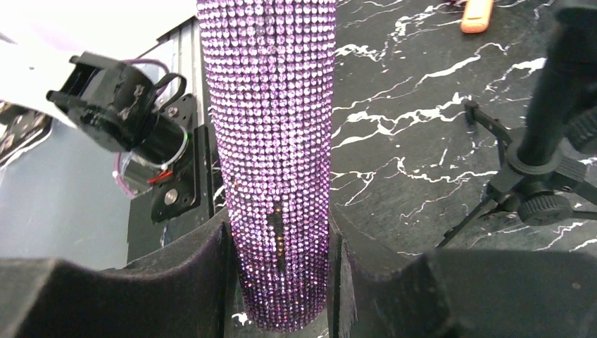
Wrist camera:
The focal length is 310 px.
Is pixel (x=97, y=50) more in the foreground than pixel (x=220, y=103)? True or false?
False.

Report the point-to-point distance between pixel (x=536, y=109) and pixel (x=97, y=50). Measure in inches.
28 inches.

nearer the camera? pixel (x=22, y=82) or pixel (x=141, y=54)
Pixel (x=22, y=82).

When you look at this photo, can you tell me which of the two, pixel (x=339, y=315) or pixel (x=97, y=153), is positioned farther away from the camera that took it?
Pixel (x=97, y=153).

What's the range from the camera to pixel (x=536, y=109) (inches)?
5 inches.

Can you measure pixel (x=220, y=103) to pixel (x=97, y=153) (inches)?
21 inches.

